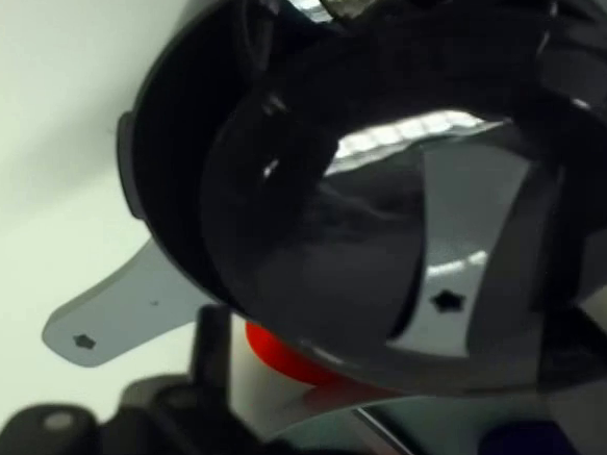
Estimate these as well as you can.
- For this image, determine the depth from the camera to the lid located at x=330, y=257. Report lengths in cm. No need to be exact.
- Relative to the camera, the lid located at x=330, y=257 sits at a depth of 17 cm.
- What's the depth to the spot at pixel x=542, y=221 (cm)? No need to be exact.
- The camera sees the spot at pixel x=542, y=221 at a depth of 16 cm.
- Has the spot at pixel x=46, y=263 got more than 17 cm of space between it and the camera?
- Yes.
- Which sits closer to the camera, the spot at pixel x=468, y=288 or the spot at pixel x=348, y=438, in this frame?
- Between the spot at pixel x=468, y=288 and the spot at pixel x=348, y=438, the one closer to the camera is the spot at pixel x=468, y=288.
